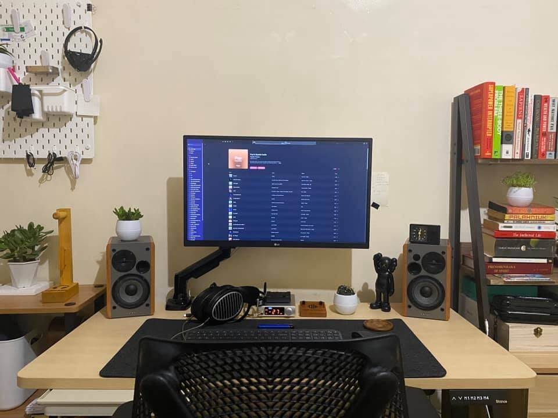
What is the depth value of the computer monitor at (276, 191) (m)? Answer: approx. 1.730 meters
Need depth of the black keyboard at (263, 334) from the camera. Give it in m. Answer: approx. 1.510 meters
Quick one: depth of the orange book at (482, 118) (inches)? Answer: approx. 68.7 inches
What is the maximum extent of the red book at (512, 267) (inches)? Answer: approx. 10.8 inches
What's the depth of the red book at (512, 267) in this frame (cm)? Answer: approx. 173.1 centimeters
